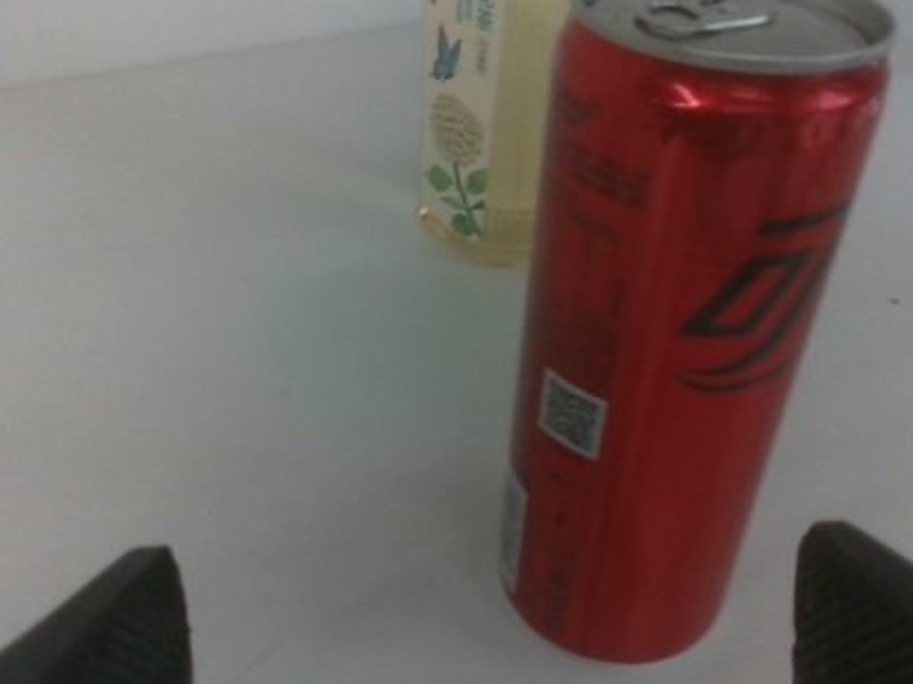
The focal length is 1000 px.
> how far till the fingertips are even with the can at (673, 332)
6.3cm.
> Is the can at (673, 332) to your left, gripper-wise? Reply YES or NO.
NO.
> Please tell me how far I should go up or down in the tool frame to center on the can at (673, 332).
Up: 1.3cm.
